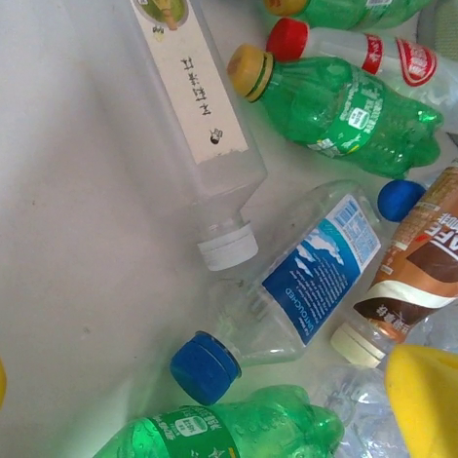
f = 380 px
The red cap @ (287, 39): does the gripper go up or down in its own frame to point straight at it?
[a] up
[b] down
a
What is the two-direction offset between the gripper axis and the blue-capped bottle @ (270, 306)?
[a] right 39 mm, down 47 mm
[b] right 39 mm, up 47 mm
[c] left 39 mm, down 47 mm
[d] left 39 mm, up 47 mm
a
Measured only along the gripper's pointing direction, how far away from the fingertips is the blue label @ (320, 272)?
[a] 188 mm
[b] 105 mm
b
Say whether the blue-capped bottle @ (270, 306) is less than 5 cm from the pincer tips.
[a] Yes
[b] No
b
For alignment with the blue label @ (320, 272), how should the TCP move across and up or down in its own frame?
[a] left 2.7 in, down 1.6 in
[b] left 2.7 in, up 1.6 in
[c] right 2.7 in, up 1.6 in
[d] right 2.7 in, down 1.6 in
d
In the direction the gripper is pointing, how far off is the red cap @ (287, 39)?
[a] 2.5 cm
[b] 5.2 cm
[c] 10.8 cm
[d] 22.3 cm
d
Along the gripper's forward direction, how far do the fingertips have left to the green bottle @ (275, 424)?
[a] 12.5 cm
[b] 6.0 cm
b
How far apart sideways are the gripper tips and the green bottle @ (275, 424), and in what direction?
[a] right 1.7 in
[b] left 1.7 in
a
